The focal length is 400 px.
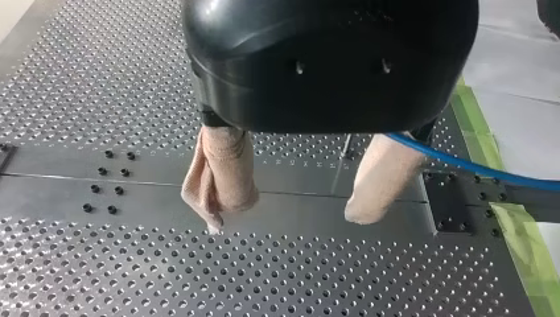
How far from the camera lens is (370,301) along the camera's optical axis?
46.2 centimetres

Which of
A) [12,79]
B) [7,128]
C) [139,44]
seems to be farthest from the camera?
[139,44]

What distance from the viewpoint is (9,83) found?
63.5 cm

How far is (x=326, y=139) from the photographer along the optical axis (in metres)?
0.62

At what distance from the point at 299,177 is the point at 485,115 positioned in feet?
1.18

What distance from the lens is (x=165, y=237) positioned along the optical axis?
49.1 cm

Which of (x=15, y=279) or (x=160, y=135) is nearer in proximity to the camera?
(x=15, y=279)

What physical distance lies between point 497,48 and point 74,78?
2.654ft

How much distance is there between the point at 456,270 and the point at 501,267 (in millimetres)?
59

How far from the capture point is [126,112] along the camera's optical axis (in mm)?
618

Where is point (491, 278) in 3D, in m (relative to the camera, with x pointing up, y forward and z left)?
(-0.131, 0.493, -0.254)

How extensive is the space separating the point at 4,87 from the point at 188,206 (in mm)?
377

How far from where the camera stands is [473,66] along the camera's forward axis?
77.8 centimetres

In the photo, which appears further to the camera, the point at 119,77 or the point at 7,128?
the point at 119,77

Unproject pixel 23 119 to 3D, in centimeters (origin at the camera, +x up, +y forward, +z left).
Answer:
(7.6, 59.1, 38.4)

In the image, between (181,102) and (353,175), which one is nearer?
(353,175)

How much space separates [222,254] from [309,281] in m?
0.11

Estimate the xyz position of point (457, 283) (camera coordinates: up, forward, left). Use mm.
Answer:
(-135, 486, -209)

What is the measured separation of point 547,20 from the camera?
94.6cm

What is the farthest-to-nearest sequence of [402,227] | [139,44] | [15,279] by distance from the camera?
[139,44], [402,227], [15,279]

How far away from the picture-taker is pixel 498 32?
0.88 meters

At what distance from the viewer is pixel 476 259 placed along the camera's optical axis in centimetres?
50.8

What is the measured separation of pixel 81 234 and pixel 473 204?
20.24 inches
